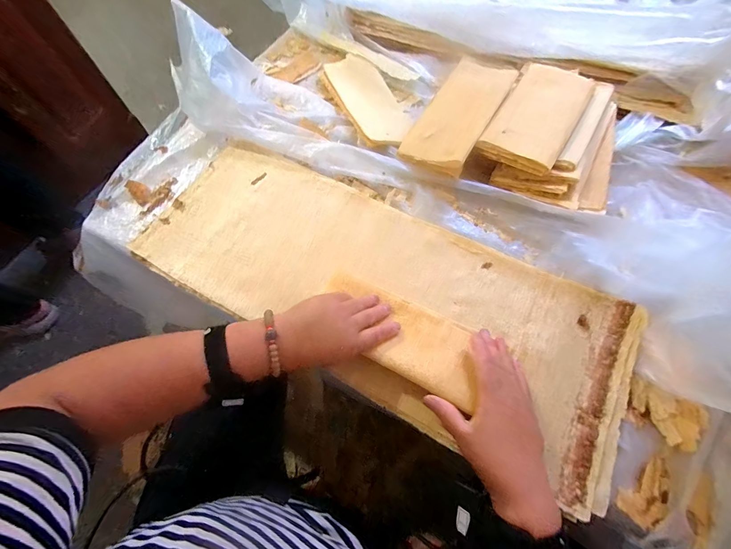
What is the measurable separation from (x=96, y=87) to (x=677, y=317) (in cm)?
151.8

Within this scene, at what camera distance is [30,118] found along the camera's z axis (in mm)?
917

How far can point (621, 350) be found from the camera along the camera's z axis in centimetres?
42.0

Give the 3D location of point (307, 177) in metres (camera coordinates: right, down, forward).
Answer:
(-0.100, -0.167, 0.558)

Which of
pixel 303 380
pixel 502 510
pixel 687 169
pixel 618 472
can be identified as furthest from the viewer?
pixel 303 380

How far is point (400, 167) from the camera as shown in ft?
1.777

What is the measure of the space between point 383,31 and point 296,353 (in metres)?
0.714

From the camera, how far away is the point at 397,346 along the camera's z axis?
41.0 centimetres

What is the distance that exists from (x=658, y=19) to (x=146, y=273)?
115.4cm

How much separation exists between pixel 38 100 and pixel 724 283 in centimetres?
153.2

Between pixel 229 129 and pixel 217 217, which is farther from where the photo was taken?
pixel 229 129

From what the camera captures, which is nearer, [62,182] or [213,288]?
[213,288]

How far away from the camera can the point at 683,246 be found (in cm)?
40.5

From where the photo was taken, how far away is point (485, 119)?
1.760 feet

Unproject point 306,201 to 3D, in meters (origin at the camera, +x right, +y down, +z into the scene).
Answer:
(-0.098, -0.120, 0.535)

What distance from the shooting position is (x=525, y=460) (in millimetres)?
326

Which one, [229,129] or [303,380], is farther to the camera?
[303,380]

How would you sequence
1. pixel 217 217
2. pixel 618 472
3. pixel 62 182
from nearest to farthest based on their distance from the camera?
pixel 618 472, pixel 217 217, pixel 62 182

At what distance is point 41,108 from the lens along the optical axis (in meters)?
0.932

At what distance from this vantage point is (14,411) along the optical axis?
0.270 m

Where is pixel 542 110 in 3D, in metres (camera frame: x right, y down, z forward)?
(0.299, -0.277, 0.550)

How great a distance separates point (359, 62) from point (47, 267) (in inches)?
50.80

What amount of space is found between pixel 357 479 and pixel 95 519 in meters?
0.537
